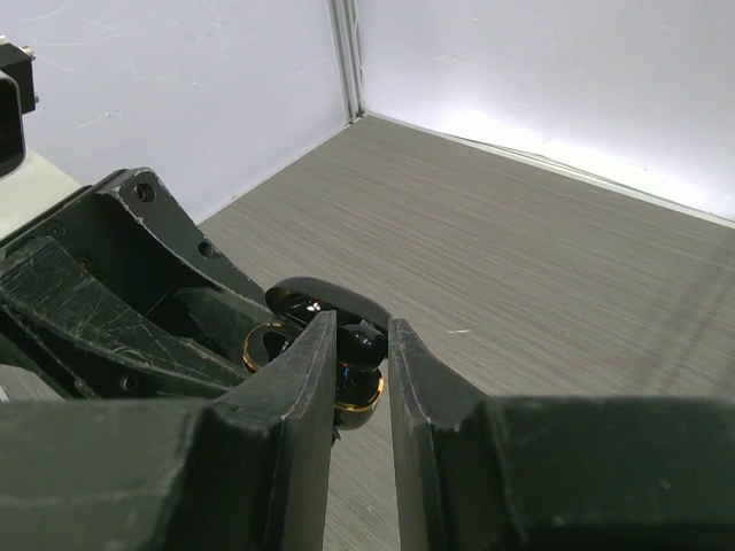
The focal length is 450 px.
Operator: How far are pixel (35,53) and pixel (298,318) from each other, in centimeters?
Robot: roughly 56.1 centimeters
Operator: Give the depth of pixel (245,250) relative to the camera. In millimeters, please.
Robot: About 619 millimeters from the camera.
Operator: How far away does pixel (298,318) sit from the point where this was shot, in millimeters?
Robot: Roughly 166 millimeters from the viewpoint.
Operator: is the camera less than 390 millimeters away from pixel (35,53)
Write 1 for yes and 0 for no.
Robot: 0
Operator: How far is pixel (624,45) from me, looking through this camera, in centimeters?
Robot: It's roughly 52.7 centimeters from the lens.
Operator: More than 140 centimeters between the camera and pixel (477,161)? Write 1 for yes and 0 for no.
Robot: 0
